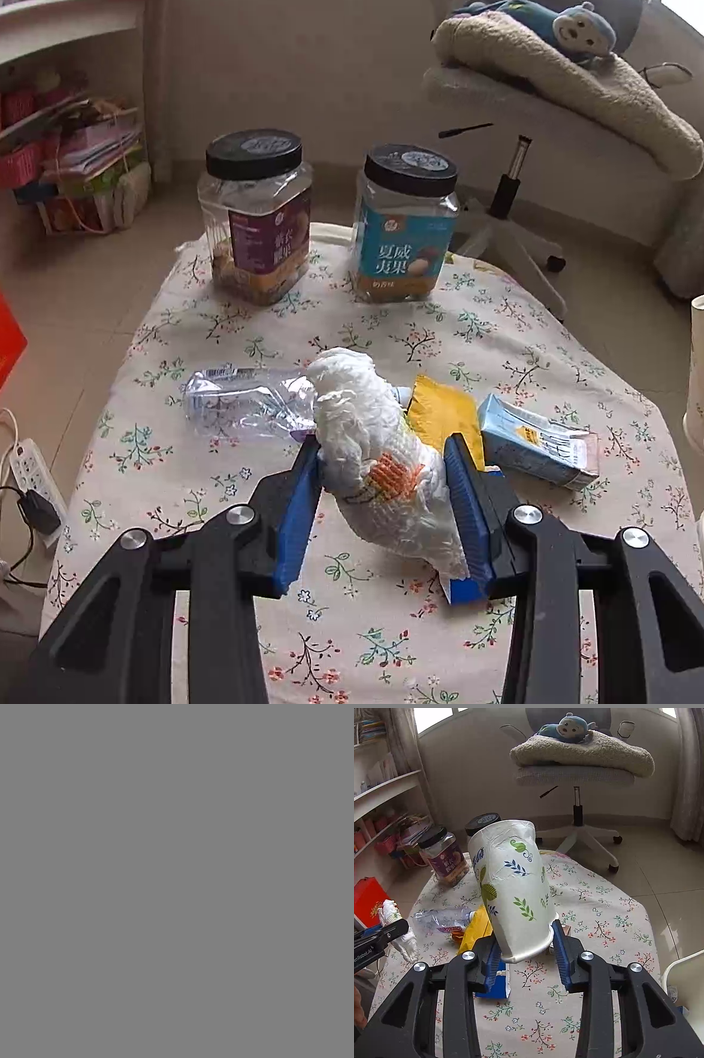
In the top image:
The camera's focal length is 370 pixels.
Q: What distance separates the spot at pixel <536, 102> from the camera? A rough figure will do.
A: 17 in
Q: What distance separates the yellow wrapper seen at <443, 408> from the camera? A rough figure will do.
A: 11 in
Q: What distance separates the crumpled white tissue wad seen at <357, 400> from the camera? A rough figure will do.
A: 4 in
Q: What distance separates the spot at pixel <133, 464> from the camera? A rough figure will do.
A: 10 in
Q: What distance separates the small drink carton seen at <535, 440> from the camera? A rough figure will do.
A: 11 in
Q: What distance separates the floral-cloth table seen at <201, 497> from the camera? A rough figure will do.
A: 10 in
